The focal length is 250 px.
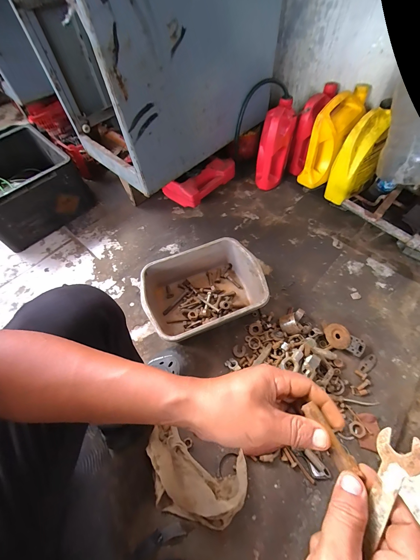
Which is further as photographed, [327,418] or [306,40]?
[306,40]

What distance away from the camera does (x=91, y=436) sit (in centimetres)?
50.3

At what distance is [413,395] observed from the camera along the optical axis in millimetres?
629

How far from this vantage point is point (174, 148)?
76.3 centimetres

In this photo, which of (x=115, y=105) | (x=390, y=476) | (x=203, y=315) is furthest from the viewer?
(x=203, y=315)

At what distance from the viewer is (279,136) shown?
32.46 inches

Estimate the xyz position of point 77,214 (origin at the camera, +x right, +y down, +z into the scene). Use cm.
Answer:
(-52.3, -25.9, 98.1)

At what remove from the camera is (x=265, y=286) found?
69.6 centimetres

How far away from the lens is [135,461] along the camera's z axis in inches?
23.03

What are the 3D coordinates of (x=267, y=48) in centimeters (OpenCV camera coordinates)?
(17.1, -68.3, 73.8)

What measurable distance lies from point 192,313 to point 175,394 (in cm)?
51.8

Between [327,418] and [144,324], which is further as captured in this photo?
[144,324]

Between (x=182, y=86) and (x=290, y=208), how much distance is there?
0.551 meters

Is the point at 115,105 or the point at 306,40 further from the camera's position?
the point at 306,40

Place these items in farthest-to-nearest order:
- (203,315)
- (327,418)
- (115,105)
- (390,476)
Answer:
1. (203,315)
2. (115,105)
3. (327,418)
4. (390,476)

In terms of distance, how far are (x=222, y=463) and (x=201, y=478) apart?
61mm

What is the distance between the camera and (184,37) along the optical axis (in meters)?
0.545

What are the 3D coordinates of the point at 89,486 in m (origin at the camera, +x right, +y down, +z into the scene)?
(-0.217, 0.373, 0.452)

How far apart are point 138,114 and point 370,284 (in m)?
0.816

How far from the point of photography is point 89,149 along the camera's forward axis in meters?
0.864

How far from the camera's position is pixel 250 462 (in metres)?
0.585

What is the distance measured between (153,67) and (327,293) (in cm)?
74.8

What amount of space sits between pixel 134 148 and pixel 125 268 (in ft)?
1.286
